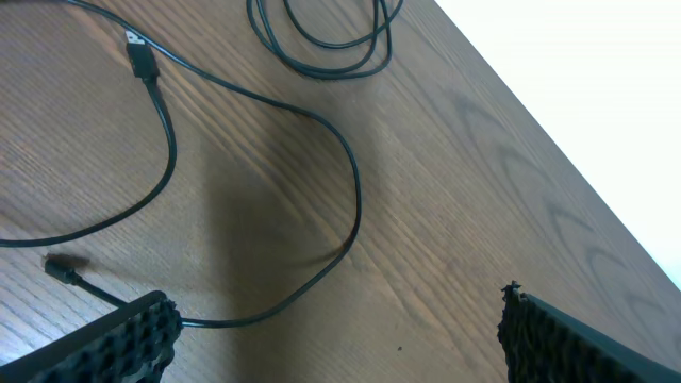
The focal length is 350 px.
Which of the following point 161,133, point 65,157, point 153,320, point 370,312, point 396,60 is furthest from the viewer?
point 396,60

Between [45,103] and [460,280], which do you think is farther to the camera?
[460,280]

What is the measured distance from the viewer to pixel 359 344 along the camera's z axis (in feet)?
1.003

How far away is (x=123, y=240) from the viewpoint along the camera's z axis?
0.244 metres

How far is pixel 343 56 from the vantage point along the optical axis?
366mm

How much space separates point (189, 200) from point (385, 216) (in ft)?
0.593

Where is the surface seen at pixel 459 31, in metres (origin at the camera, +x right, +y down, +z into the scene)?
(0.157, -0.217, 0.463)

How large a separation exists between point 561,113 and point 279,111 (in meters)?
0.395

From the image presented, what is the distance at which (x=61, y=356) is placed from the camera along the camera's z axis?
0.198ft

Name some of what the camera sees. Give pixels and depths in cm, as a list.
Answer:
- black plug (137, 53): 27.0 cm

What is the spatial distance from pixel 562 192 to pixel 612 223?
12.3 cm

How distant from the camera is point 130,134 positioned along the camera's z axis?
0.852 feet

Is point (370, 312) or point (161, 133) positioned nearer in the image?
point (161, 133)

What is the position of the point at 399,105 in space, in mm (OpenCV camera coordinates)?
(63, -97, 386)

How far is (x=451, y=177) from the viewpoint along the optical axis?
0.399 meters

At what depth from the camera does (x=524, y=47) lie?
17.25 inches

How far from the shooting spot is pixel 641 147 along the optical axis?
0.450 m

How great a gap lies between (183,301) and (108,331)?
0.662 ft
